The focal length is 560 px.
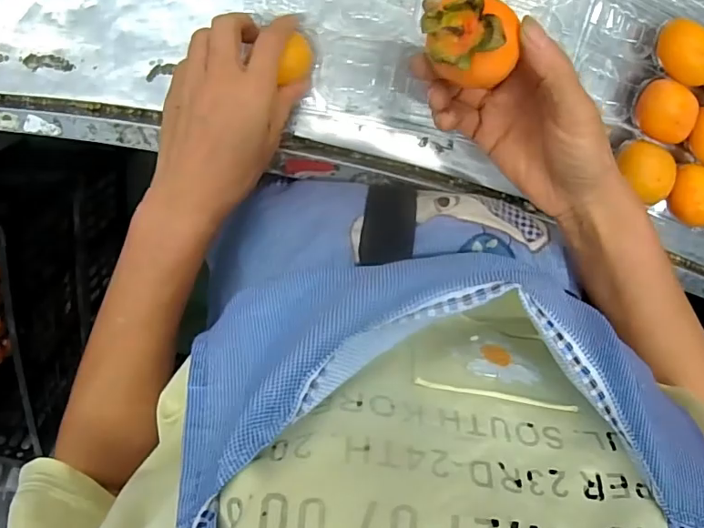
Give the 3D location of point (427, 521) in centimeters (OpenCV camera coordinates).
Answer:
(2.1, 7.2, 14.6)

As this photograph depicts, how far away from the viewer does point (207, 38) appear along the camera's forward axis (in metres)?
0.325

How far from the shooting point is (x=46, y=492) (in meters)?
0.234

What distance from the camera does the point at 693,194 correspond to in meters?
0.385

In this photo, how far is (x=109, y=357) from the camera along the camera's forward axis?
1.009 feet

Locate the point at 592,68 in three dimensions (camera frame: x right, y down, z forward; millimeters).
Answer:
(178, -157, 385)

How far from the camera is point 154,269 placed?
305mm

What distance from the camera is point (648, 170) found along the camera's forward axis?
375mm

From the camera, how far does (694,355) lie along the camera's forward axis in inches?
11.53

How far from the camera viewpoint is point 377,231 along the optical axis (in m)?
0.325

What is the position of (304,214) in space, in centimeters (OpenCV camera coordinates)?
(-3.0, -3.2, 35.5)

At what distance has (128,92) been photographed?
1.300ft

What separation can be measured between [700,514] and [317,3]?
0.388m
